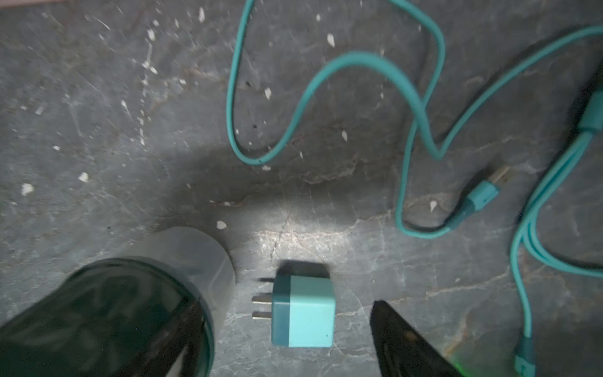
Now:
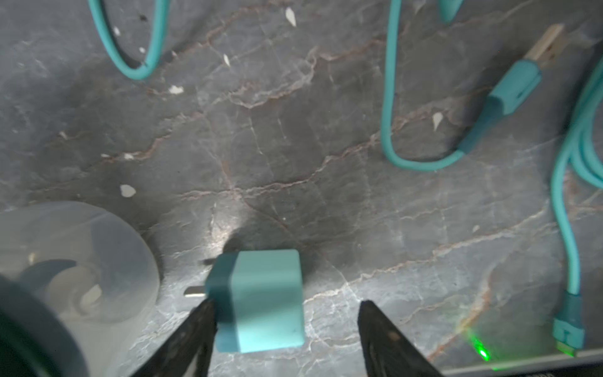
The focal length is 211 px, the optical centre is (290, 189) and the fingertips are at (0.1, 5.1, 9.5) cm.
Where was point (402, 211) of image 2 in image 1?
[406, 261]
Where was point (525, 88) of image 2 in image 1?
[488, 196]
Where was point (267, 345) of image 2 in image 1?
[307, 344]
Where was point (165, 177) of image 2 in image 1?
[247, 219]
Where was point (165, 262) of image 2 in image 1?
[236, 275]
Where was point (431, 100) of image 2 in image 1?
[429, 193]
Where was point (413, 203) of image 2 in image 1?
[414, 257]
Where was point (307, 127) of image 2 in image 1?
[346, 200]
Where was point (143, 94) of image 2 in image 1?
[245, 168]
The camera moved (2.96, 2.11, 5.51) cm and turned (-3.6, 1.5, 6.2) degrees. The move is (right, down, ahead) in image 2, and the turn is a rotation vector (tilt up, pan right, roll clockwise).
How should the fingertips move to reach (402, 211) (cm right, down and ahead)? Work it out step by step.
Match in image 1: (406, 261)
Lens distortion: small, but non-square pixels can throw off triangulation
Depth by eye ≈ 11.5 cm
Right of the camera = (x - centre x) × depth / focal length = (402 - 290) × 11.5 / 211 = 6.1 cm
Down from the camera = (y - centre y) × depth / focal length = (211 - 189) × 11.5 / 211 = 1.2 cm
From the fingertips = (right, down, depth) - fingertips = (6.1, 1.2, 11.5) - (0.1, 5.1, 9.5) = (6.0, -3.9, 2.0) cm
Between the fingers? no
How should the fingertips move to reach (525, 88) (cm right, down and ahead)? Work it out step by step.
Match in image 1: (488, 196)
Lens distortion: small, but non-square pixels can throw off triangulation
Depth by eye ≈ 8.9 cm
Right of the camera ≈ 9.9 cm
Down from the camera ≈ -4.0 cm
From the fingertips = (right, down, depth) - fingertips = (9.9, -4.0, 8.9) - (0.1, 5.1, 9.5) = (9.8, -9.1, -0.6) cm
Between the fingers? no
